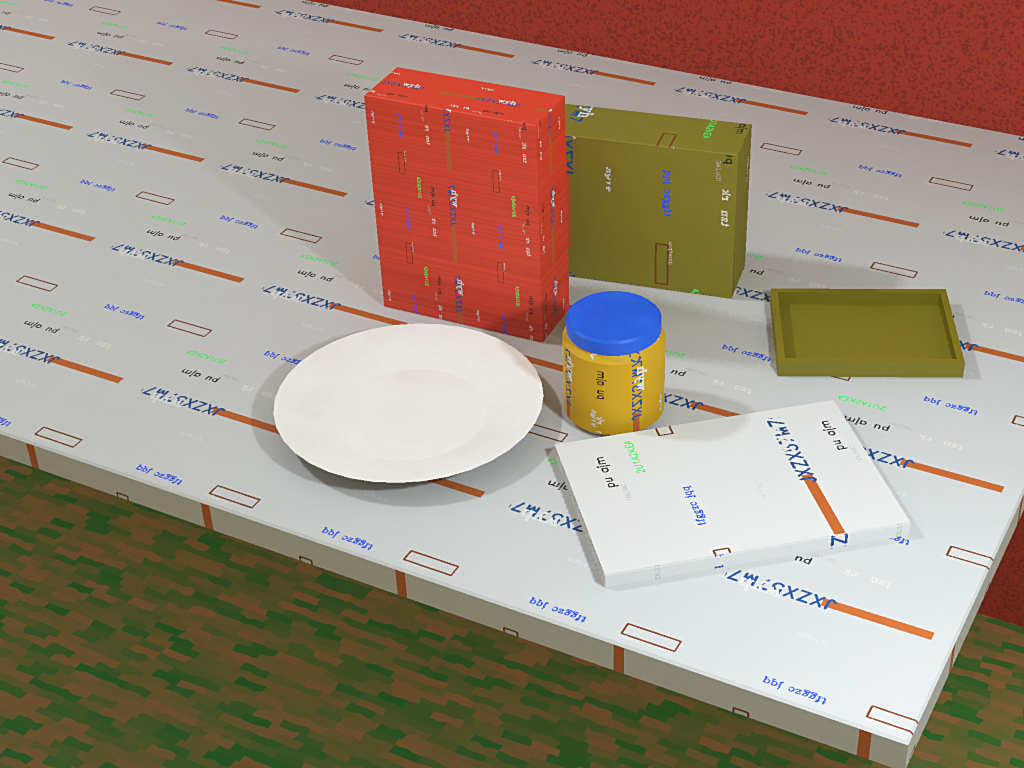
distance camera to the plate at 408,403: 147 centimetres
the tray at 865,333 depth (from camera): 154 centimetres
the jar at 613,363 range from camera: 138 centimetres
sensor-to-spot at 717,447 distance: 139 centimetres
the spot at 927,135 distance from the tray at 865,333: 40 centimetres
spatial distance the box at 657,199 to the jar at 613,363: 24 centimetres
